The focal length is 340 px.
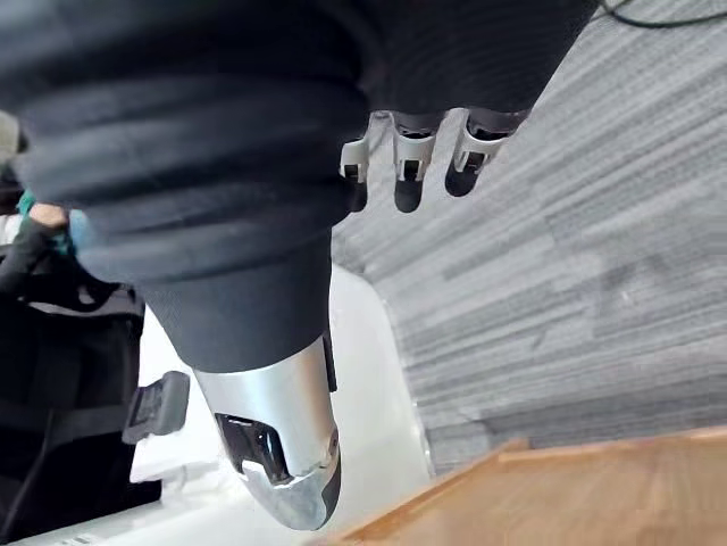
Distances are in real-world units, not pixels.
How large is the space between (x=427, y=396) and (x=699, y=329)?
0.443 m

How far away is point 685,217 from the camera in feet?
1.520

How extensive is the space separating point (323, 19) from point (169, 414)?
0.556m

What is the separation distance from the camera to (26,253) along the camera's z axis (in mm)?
807

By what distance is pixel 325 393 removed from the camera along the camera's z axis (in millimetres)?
86

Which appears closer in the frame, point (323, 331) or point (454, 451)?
point (323, 331)

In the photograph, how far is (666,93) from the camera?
19.30 inches

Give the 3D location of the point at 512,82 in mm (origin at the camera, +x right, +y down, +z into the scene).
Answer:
(36, -46, 78)

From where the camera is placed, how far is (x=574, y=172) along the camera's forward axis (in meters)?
0.569

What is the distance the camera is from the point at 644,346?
48.0 cm

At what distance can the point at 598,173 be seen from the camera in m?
0.544

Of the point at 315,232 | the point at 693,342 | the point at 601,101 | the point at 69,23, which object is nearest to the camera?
the point at 69,23

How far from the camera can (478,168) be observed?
15.8 centimetres

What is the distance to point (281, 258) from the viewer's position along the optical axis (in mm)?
62

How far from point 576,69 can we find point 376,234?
49.3 cm

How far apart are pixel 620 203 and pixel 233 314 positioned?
634 millimetres

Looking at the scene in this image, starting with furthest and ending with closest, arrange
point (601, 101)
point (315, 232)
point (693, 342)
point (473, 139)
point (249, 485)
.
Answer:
1. point (601, 101)
2. point (693, 342)
3. point (473, 139)
4. point (249, 485)
5. point (315, 232)

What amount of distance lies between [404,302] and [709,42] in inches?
24.63

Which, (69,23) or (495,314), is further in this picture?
(495,314)

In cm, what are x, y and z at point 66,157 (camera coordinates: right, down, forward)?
(-4.2, -1.9, 5.0)

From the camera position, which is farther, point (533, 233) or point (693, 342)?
point (533, 233)

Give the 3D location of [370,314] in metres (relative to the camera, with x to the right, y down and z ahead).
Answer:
(0.037, 0.063, 0.763)

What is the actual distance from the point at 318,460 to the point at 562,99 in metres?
0.725
